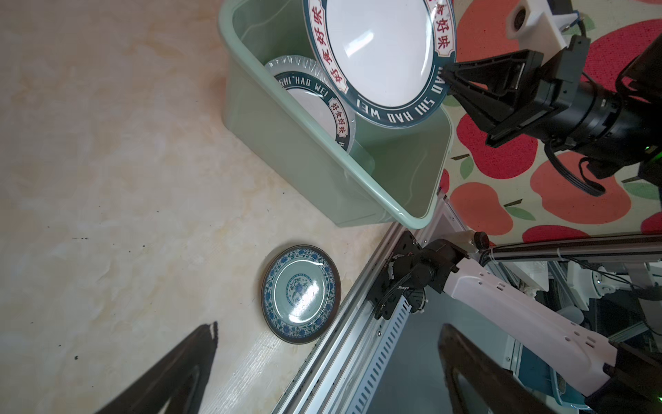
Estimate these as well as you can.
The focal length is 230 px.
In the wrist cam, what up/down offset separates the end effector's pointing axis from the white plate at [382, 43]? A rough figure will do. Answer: I'd say 11 cm up.
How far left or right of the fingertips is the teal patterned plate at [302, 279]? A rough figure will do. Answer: My estimate is 4 cm to the left.
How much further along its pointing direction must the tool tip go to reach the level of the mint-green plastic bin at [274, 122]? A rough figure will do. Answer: That'd be 27 cm.
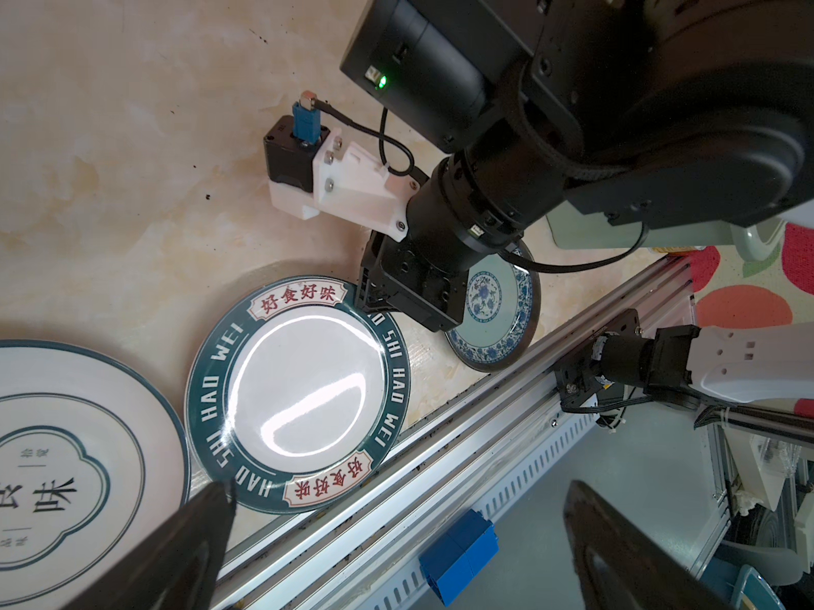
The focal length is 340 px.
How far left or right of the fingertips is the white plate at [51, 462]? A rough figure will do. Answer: My estimate is 22 cm to the left.
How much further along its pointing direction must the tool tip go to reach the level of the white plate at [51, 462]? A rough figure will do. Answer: That'd be 9 cm.
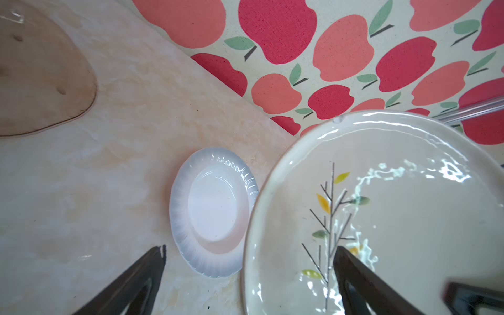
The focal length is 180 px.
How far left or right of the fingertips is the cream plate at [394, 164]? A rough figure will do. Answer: My estimate is 11 cm to the right.
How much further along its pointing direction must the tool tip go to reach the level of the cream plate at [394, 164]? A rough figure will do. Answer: That'd be 6 cm.
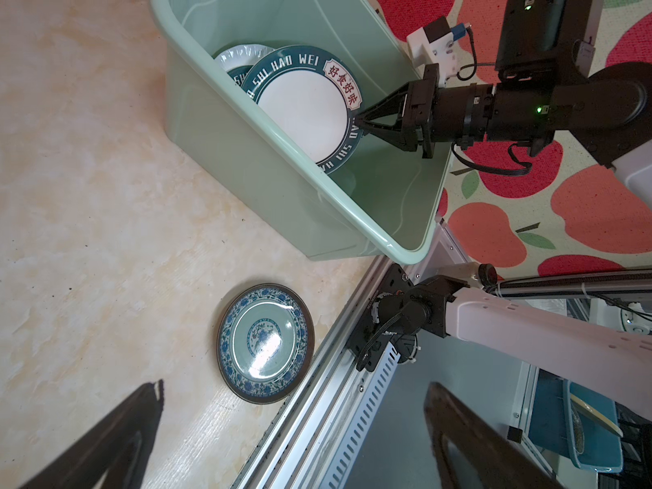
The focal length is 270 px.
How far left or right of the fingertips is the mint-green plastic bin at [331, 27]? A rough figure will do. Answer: My estimate is 6 cm to the right.
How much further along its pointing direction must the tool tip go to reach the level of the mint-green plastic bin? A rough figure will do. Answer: That'd be 41 cm.
